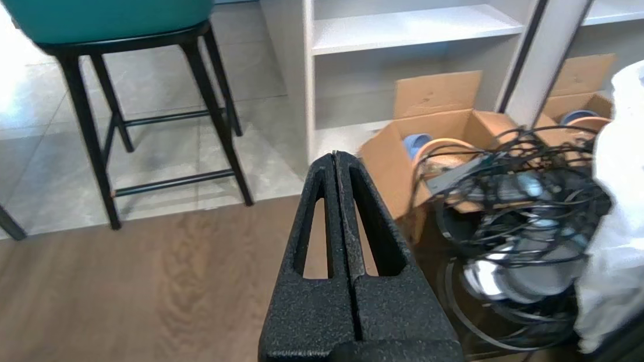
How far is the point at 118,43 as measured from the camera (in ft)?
2.452

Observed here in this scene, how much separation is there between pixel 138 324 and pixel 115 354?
7.6cm

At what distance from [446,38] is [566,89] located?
485 mm

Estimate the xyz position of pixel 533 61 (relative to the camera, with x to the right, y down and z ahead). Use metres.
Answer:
(0.554, -0.315, 1.013)

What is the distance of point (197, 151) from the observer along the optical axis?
1353 millimetres

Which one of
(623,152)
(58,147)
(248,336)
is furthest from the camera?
(58,147)

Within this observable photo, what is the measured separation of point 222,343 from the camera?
85.6 cm

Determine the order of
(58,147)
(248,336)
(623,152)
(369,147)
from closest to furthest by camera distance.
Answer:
(623,152) < (248,336) < (369,147) < (58,147)

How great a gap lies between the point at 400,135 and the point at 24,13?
919mm

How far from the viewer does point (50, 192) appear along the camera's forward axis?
3.935ft

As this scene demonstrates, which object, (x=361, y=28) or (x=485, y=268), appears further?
(x=361, y=28)

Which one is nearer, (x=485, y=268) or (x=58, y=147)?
(x=485, y=268)

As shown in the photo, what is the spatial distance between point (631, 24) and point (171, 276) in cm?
151.3

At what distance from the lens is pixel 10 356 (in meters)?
0.830

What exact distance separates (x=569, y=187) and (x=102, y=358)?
1.039 metres

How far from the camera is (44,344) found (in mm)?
850

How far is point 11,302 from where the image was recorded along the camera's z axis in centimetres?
92.4

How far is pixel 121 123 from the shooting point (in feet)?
4.064

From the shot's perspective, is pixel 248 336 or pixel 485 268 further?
pixel 248 336

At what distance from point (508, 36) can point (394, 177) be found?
0.504 m

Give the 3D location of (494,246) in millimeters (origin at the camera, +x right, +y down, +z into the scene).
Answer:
(309, 118, 692)

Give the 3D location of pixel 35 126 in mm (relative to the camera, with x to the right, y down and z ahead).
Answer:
(-1160, -220, 1468)

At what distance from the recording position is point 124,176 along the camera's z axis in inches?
49.46
